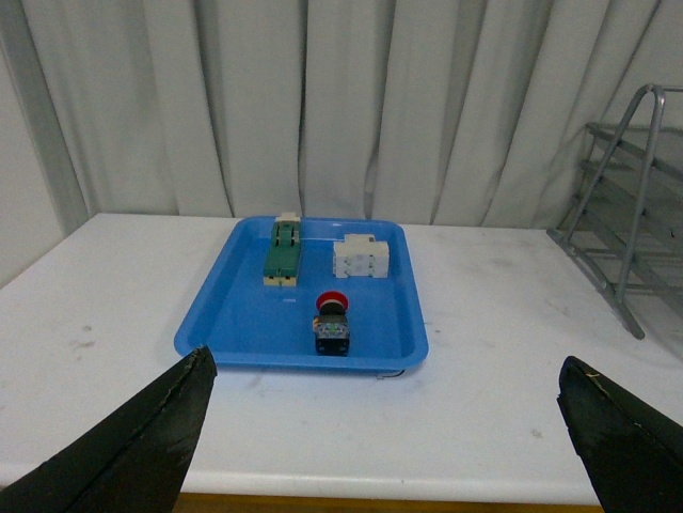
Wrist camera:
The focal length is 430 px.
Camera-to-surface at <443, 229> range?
739 mm
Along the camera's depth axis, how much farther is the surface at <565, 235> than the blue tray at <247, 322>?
184 mm
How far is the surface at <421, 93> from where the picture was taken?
607 mm
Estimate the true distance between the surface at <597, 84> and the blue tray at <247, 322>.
584 mm
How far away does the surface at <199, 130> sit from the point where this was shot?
643 mm
